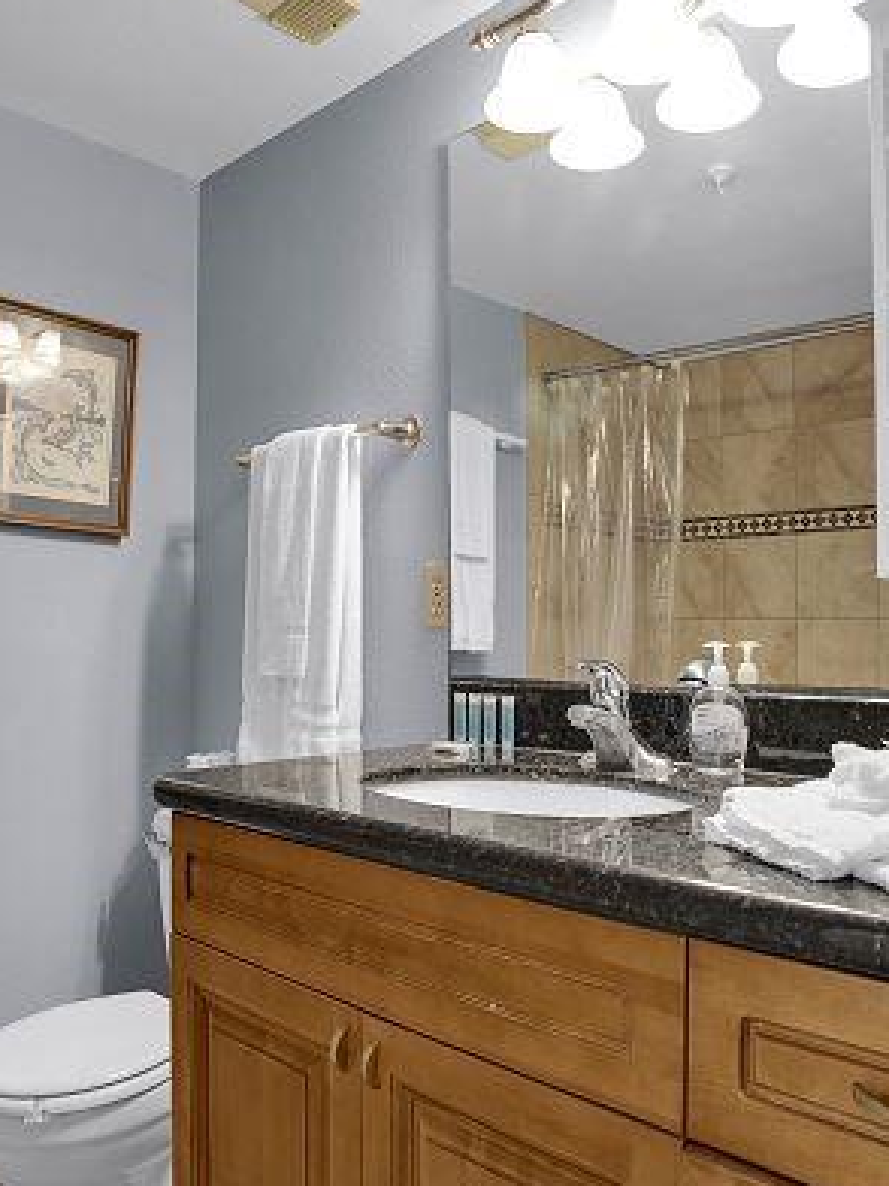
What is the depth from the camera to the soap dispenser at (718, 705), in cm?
139.5
